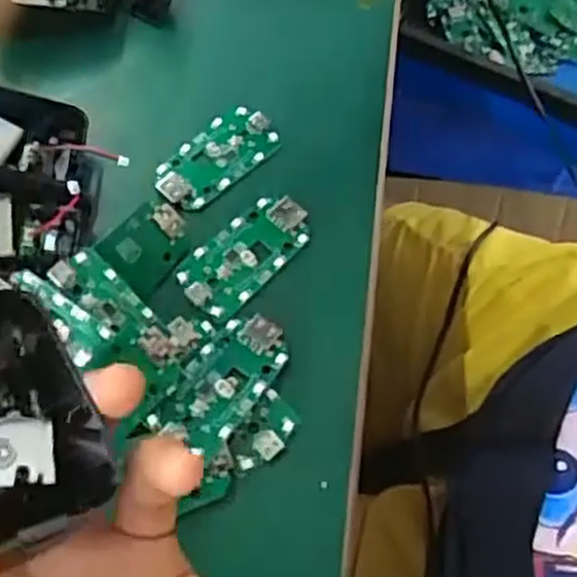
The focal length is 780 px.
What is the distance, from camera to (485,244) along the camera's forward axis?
1.800 ft

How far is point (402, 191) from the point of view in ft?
2.78

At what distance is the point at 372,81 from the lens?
420mm

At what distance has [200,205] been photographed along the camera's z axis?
0.35 metres

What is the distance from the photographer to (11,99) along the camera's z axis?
0.34 m

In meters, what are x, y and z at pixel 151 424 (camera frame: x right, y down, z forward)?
(-0.052, 0.050, 0.303)

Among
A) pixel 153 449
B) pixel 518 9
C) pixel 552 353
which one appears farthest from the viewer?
pixel 518 9

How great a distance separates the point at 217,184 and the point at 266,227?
3.2cm

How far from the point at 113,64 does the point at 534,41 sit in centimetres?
48.0

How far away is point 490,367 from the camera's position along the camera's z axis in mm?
503

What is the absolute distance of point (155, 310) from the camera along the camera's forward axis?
0.32m

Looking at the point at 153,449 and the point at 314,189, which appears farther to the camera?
the point at 314,189

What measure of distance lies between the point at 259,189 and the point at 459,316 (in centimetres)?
20.0

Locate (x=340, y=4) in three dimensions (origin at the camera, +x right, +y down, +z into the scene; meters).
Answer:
(0.029, -0.156, 0.416)

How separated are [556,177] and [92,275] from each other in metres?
0.61

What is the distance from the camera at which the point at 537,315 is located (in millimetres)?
509

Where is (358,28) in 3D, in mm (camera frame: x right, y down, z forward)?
(39, -144, 420)

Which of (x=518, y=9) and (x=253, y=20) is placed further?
(x=518, y=9)

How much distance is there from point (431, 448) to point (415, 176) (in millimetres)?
403

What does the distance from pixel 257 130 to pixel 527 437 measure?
19.3 centimetres

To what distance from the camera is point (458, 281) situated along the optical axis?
54.4 cm

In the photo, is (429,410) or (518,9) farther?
(518,9)

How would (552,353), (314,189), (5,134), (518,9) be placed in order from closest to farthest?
(5,134) < (314,189) < (552,353) < (518,9)
